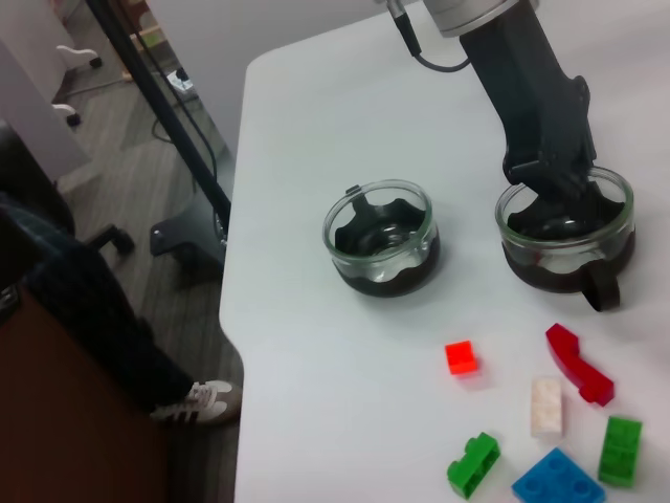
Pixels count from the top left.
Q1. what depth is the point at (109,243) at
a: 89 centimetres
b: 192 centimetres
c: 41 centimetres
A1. b

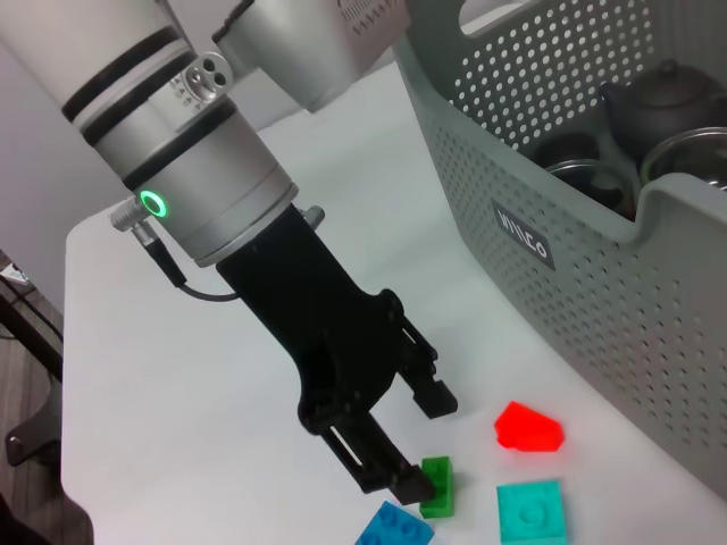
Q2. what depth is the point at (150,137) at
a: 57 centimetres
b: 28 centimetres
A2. b

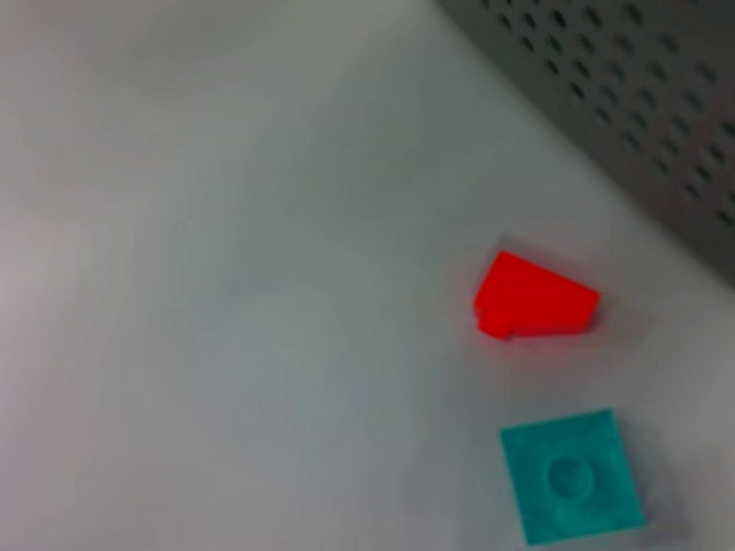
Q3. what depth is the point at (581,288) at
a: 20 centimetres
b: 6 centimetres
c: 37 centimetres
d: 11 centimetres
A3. a

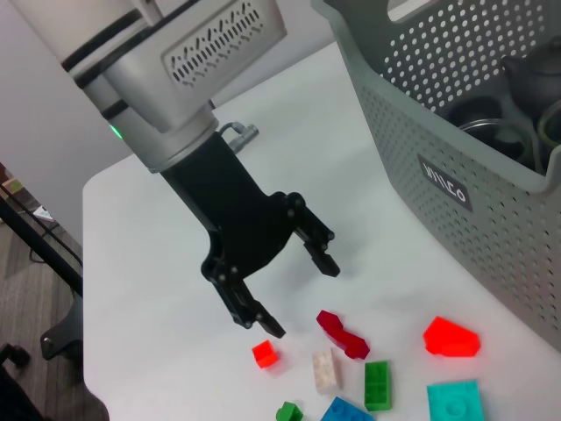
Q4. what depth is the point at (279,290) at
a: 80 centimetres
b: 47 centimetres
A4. b

